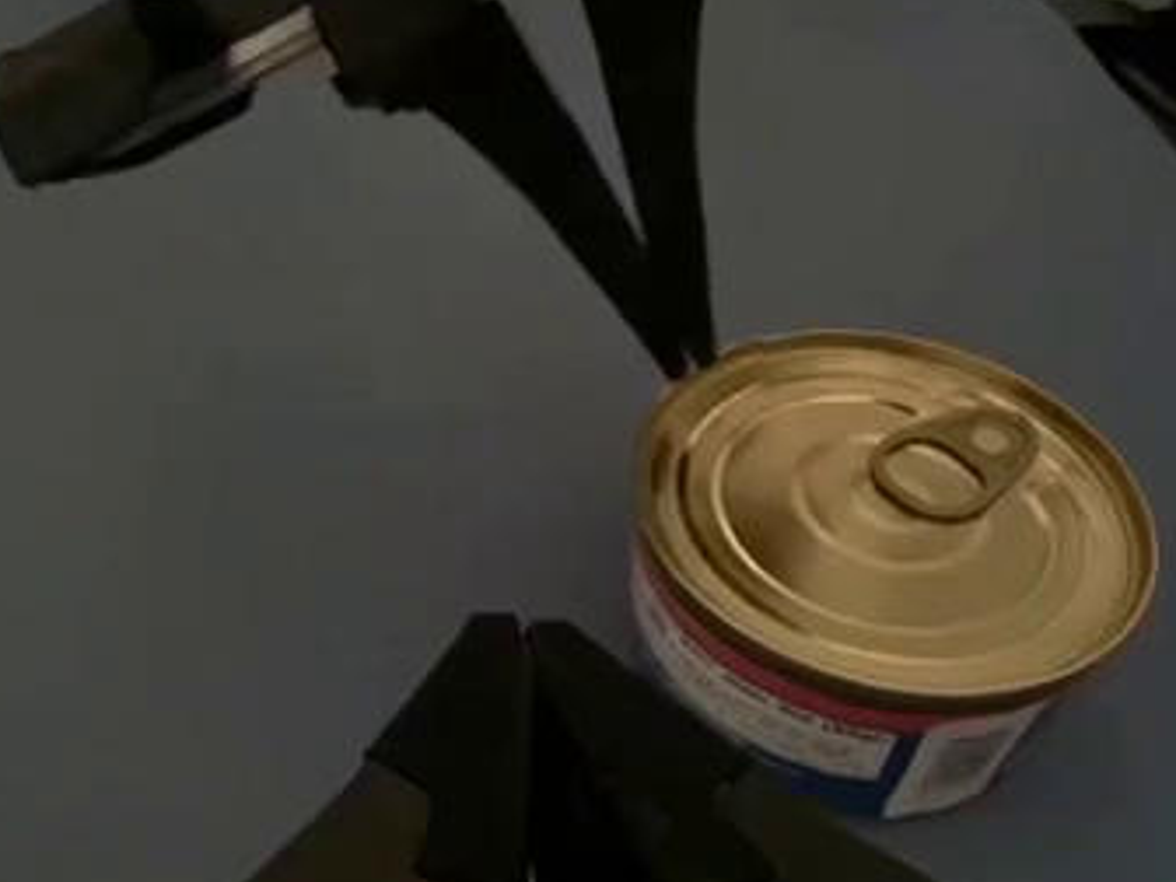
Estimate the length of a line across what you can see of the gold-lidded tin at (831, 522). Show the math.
Actual size ≈ 8.0 cm
Edges: (666, 400), (1060, 692)
Size in pixels = √((1060 - 666)² + (692 - 400)²) = 490 px
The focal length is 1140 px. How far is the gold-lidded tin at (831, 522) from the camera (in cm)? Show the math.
Depth = focal length · actual size / size in pixels = 1140 · 8.0 / 490 = 18.6 cm
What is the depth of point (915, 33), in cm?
40.7
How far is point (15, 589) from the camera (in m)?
0.243
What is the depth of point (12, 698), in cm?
22.4
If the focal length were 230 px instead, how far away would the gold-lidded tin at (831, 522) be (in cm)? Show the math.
Depth = focal length · actual size / size in pixels = 230 · 8.0 / 490 = 3.8 cm
